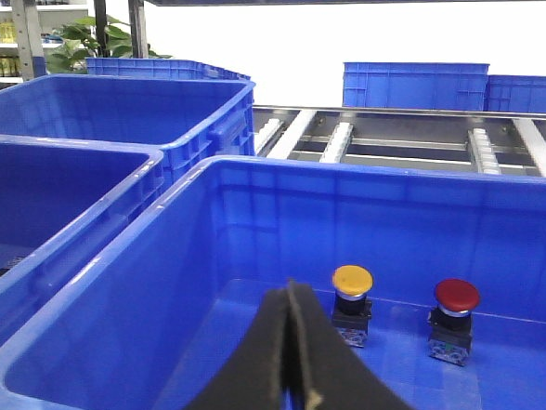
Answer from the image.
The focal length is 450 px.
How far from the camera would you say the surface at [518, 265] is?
about 41.7 centimetres
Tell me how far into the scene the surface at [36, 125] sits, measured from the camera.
about 80.6 centimetres
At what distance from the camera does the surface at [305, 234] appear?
about 46.5 centimetres
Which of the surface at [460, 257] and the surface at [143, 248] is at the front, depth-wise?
the surface at [143, 248]
